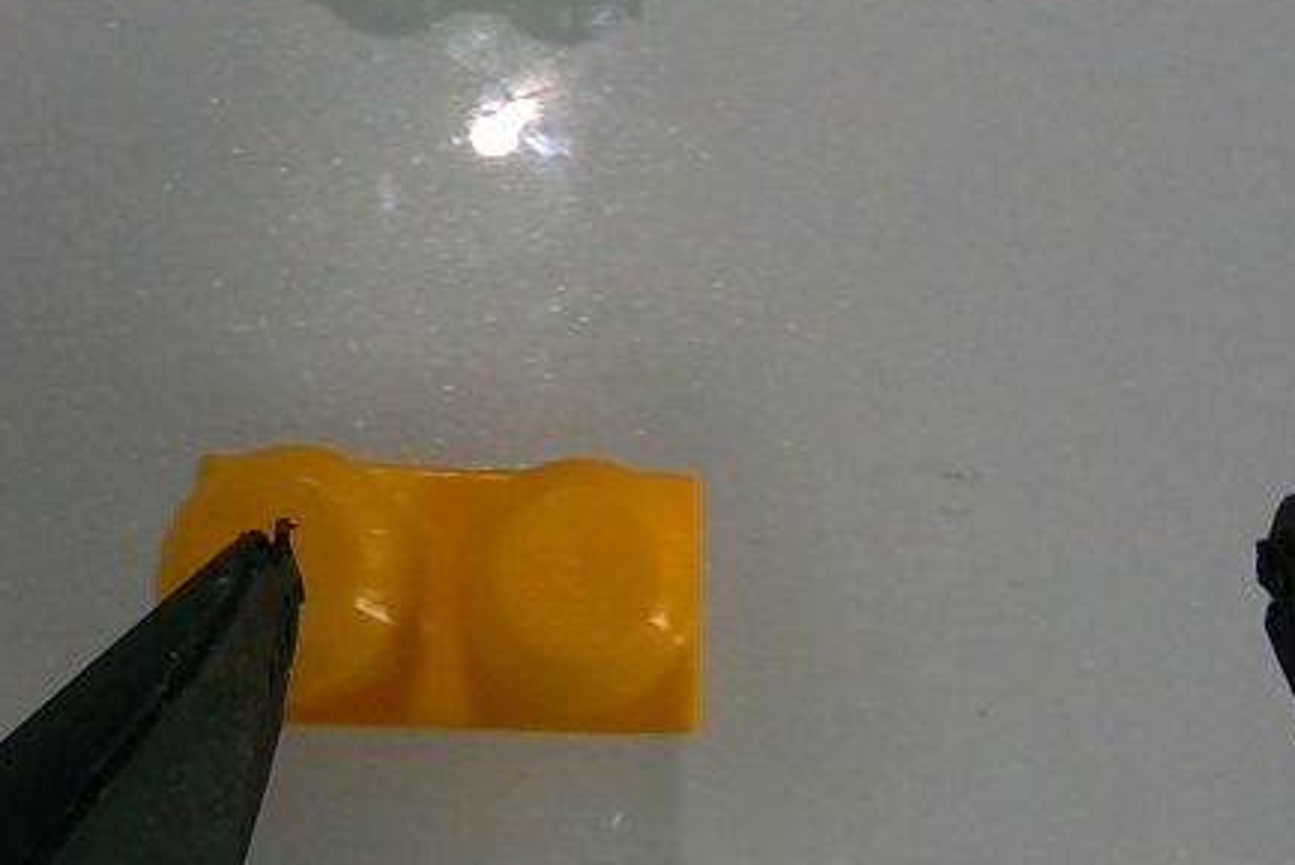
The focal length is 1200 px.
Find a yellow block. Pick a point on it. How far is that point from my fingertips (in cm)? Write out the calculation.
Where the fingertips would meet: pixel (746, 512), depth ≈ 10.2 cm
Yellow block: pixel (447, 591), depth ≈ 13.4 cm
Ahead = object depth - fingertip depth = 13.4 - 10.2 = 3.2 cm
Right of the fingertips ≈ -3.1 cm
Down from the fingertips ≈ 1.6 cm
Straight-line distance = √(ahead² + right² + down²) = √(3.2² + (-3.1)² + 1.6²) = 4.7 cm
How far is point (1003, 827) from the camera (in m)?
0.180
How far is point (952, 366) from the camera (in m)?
0.207
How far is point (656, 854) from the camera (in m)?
0.173
